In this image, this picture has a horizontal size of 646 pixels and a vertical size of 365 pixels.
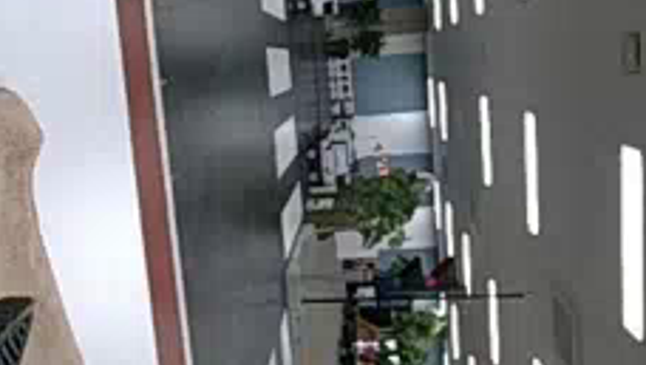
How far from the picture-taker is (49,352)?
41.6 cm

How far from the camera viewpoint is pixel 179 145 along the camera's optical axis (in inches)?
133.43

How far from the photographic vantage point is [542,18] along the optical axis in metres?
5.813

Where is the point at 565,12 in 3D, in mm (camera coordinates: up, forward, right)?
(1416, 5146, 2000)

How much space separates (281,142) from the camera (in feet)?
23.518

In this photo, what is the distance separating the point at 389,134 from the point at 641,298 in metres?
5.669

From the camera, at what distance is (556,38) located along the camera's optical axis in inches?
213.72

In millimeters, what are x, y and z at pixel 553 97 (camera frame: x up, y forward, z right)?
(774, 5644, 2069)

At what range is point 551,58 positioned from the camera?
5.659m

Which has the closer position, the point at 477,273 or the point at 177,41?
the point at 177,41

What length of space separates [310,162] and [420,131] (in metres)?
1.762

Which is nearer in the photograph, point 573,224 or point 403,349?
point 573,224

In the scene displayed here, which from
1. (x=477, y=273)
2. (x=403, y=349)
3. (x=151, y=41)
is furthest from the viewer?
(x=403, y=349)

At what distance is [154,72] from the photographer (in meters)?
3.017

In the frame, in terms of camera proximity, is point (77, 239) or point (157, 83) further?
point (157, 83)

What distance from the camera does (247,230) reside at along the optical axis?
200.61 inches

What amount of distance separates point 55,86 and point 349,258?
9288 millimetres

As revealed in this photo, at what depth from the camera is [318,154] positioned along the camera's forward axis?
9.591 metres

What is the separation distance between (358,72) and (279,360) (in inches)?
192.88

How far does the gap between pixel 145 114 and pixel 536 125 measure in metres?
4.529

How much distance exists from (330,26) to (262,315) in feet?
17.407

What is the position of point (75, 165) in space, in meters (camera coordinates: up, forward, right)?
(0.014, 0.489, -0.203)

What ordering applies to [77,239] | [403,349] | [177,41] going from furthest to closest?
1. [403,349]
2. [177,41]
3. [77,239]
